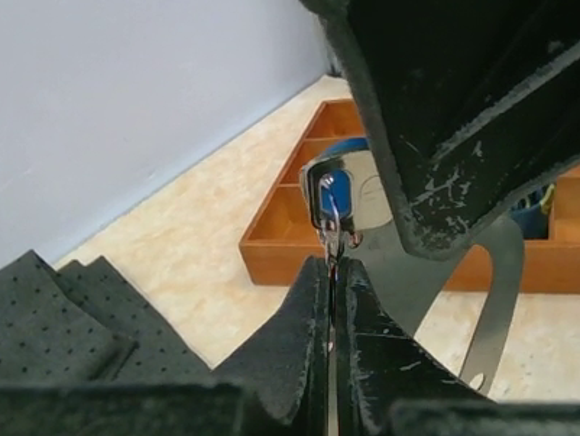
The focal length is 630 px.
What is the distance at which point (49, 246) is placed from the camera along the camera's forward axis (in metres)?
0.71

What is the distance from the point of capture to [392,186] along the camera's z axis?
0.12 meters

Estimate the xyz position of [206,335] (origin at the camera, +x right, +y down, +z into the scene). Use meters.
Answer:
(-0.070, 0.098, 0.538)

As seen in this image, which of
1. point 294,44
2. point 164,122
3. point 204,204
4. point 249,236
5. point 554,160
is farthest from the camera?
point 294,44

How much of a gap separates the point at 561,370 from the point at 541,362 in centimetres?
1.5

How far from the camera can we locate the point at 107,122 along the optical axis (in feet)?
2.38

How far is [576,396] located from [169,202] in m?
0.49

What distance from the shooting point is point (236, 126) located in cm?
85.1

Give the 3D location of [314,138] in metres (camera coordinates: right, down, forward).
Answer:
(0.028, -0.088, 0.687)

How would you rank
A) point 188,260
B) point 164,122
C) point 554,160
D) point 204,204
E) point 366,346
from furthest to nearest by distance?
point 164,122 → point 204,204 → point 188,260 → point 554,160 → point 366,346

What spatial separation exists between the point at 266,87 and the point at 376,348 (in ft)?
2.66

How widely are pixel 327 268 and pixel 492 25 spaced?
2.55 inches

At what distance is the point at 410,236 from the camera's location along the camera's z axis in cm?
13.2

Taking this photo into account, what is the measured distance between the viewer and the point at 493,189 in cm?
12.4

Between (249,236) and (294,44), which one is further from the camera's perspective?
(294,44)

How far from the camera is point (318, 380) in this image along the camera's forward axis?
84mm

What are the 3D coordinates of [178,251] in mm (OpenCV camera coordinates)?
(-112, 33, 648)

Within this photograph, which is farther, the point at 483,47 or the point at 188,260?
the point at 188,260

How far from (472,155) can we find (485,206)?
0.02m

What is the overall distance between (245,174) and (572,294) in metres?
0.40

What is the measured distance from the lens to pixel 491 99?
0.10 m

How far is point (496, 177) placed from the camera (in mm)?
122

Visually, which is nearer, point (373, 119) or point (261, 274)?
point (373, 119)
